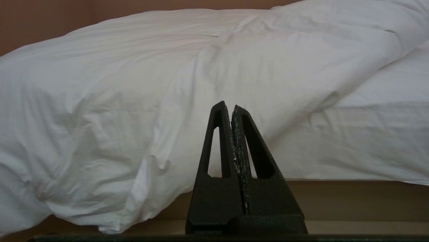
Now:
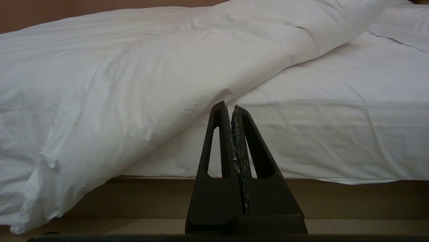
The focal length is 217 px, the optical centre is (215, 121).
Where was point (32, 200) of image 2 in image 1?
[140, 201]
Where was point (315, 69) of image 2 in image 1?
[400, 72]
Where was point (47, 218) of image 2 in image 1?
[142, 219]
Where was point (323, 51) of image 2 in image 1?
[404, 54]
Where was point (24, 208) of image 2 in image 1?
[130, 209]
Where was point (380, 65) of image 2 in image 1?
out of view
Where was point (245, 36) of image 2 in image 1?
[337, 39]
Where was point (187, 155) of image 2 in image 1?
[277, 157]
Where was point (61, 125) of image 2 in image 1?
[166, 126]
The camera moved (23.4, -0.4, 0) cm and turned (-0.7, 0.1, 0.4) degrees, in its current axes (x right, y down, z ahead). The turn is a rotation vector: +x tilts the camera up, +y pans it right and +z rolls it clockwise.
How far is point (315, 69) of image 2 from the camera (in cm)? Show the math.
Match in image 1: (400, 72)
Lens distortion: small
With the camera's turn undone = (400, 72) rotated by (0.7, -0.1, -0.4) degrees = (400, 68)
Disparity in x = 400 - 315 = 85 px
Pixels from centre = 400 - 215 = 185 px
Depth = (focal length * move right - pixels from centre * move ahead) / disparity = (217 * 23.4 - 185 * 0) / 85 = (5077.8 - 0) / 85 = 5077.8 / 85 = 59.7 cm
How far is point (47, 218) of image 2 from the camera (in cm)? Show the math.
Match in image 1: (142, 219)
Lens distortion: small
With the camera's turn undone = (142, 219) rotated by (0.7, -0.1, -0.4) degrees = (143, 216)
Disparity in x = 143 - 47 = 96 px
Pixels from centre = 143 - 215 = -72 px
Depth = (focal length * move right - pixels from centre * move ahead) / disparity = (217 * 23.4 - (-72) * 0) / 96 = (5077.8 - 0) / 96 = 5077.8 / 96 = 52.9 cm
